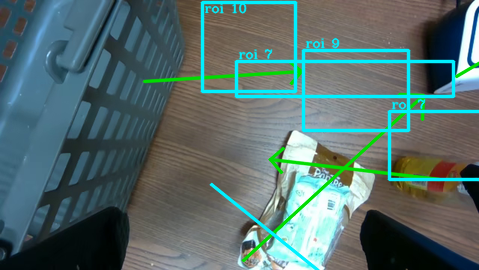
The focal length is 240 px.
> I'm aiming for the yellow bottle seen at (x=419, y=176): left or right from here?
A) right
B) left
A)
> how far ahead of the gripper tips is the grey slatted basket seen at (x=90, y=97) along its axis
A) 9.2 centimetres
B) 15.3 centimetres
A)
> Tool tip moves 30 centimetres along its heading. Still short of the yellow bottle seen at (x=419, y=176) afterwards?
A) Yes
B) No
B)
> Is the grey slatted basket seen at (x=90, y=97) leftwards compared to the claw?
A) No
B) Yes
B)
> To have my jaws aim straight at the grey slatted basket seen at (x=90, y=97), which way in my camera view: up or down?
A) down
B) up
B)
